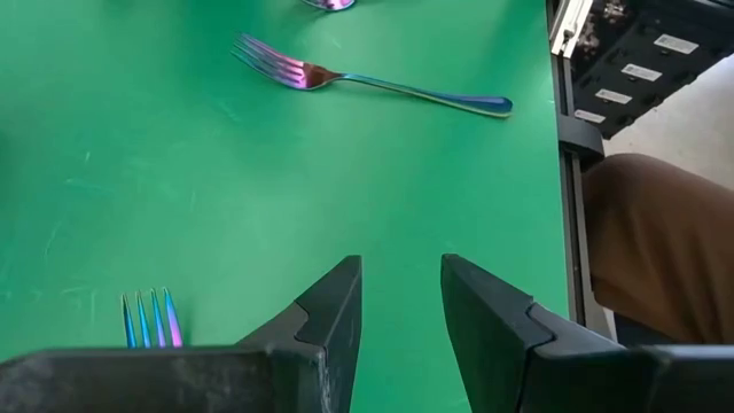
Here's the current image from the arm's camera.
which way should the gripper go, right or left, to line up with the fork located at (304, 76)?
left
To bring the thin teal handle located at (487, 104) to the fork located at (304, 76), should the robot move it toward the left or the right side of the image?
left
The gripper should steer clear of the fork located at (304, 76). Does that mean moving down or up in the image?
down
